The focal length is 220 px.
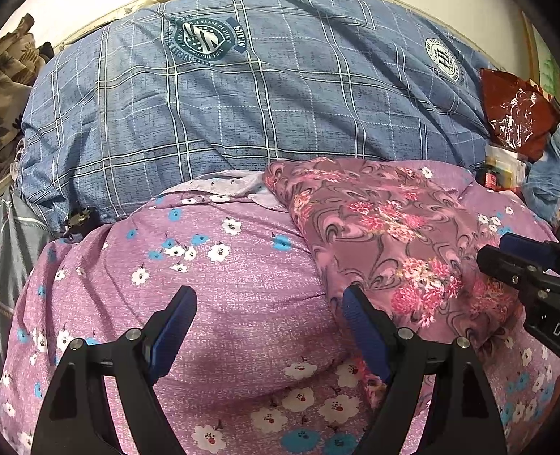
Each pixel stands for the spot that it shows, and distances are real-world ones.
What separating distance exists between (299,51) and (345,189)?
26.2 cm

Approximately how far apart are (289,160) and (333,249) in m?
0.21

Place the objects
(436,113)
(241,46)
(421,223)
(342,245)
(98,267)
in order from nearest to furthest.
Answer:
(342,245)
(421,223)
(98,267)
(241,46)
(436,113)

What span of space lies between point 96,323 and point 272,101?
0.36 m

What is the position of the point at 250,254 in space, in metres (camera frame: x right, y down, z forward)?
(-0.030, 0.027, 0.223)

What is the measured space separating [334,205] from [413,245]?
0.08 metres

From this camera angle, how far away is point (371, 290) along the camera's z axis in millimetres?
130

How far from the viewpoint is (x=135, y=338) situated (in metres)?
0.06

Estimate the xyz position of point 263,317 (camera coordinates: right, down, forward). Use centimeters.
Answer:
(-1.2, 6.8, 16.1)

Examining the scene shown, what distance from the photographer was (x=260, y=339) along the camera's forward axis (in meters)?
0.14

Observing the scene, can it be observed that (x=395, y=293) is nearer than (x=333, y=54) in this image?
Yes

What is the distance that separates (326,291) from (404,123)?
0.35 m

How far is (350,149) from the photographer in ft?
1.13

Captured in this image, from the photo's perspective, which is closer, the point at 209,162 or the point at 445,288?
the point at 445,288

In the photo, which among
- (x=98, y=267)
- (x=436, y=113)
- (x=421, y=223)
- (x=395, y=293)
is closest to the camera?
(x=395, y=293)

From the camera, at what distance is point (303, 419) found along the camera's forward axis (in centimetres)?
9.9

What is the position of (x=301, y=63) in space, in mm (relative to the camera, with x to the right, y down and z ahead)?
(39, -269, 294)

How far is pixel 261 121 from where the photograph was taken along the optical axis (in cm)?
30.6

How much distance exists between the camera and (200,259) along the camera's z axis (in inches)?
8.73

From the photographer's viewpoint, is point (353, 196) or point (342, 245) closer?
point (342, 245)

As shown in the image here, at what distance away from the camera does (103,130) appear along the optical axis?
0.27 metres

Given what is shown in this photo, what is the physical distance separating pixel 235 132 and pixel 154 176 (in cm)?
14.6

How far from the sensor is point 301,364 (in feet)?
0.42
